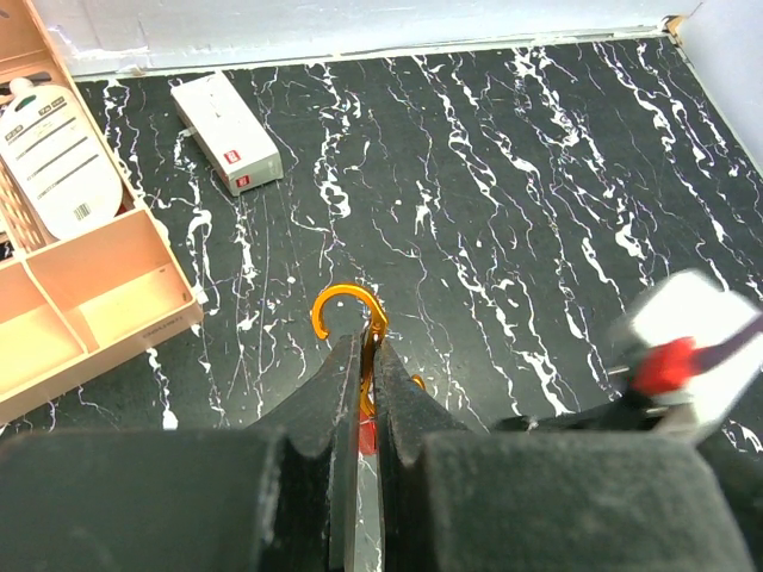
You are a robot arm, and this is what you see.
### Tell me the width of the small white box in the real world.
5.7 cm

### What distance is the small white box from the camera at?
42.1 cm

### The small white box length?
11.9 cm

